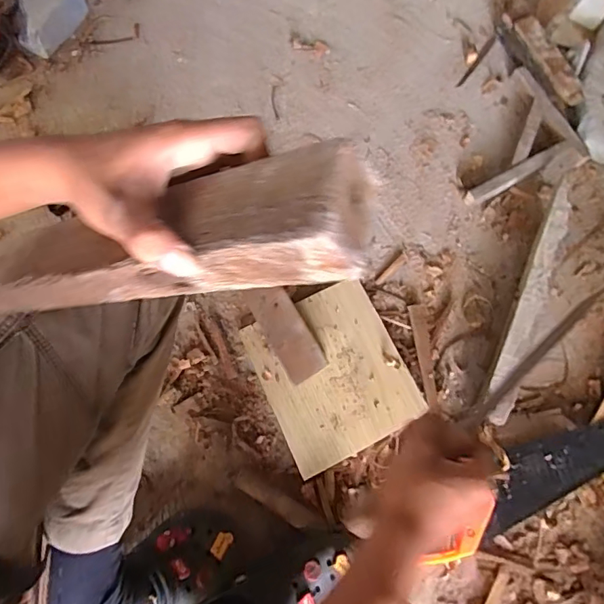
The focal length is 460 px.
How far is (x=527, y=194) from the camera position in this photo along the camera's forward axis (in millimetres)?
811

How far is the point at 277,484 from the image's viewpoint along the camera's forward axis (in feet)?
2.266

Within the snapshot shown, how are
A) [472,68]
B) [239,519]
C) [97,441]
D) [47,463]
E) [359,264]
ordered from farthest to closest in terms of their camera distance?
[472,68] → [239,519] → [97,441] → [47,463] → [359,264]

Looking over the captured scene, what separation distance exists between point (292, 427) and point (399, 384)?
165 millimetres

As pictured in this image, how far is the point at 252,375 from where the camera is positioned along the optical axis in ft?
2.357

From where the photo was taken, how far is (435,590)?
2.273 feet

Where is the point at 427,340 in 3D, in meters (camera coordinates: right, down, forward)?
(0.188, 0.054, 0.741)

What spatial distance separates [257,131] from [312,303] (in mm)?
484

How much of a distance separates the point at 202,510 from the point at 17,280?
1.470 ft

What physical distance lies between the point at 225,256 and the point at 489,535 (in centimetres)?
62.4

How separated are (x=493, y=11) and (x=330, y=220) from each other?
0.939 metres

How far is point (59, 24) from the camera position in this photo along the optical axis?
2.510ft

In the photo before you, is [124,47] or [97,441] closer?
[97,441]

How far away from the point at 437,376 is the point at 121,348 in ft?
1.565

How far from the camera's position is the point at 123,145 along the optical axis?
0.797 ft

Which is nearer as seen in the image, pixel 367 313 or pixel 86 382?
pixel 86 382

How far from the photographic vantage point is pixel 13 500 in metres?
0.409

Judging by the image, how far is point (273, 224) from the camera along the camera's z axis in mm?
214

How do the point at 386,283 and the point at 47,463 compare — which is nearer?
the point at 47,463

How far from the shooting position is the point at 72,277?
302 millimetres

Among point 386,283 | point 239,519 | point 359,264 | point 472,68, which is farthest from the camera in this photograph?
point 472,68

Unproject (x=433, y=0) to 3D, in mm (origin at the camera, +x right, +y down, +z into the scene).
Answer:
(259, -602, 880)

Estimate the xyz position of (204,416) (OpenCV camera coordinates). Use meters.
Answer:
(-0.149, 0.166, 0.700)
